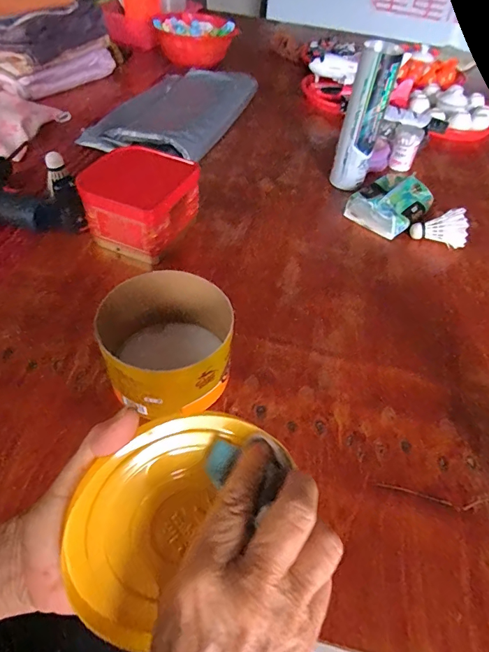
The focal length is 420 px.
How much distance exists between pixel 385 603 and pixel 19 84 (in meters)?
1.11

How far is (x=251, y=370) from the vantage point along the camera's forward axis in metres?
0.51

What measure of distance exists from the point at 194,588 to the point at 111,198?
51.4 centimetres

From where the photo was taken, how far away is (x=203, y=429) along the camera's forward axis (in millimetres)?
245

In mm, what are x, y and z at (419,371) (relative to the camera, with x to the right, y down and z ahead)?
(219, 57, 521)

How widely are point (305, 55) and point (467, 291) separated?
0.97 metres

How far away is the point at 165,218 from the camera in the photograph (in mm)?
580

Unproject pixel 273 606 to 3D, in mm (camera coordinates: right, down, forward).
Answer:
(13, 126, 189)

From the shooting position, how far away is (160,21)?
1.13 metres

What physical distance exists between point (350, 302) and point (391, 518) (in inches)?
11.36

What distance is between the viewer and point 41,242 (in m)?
0.64

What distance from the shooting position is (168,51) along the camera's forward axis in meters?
1.12

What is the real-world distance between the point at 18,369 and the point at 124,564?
332mm

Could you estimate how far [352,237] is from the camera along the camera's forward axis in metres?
0.70

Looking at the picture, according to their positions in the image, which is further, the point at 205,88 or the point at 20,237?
the point at 205,88

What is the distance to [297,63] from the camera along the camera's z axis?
1193mm

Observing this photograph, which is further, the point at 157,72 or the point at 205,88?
the point at 157,72

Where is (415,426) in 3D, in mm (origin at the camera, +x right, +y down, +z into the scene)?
(192, 113, 469)

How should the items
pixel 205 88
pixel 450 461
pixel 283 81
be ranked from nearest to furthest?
pixel 450 461, pixel 205 88, pixel 283 81

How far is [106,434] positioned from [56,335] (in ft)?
1.16

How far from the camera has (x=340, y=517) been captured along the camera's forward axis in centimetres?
40.2

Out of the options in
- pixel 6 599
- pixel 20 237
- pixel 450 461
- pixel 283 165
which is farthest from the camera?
pixel 283 165

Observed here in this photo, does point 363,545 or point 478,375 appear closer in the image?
point 363,545
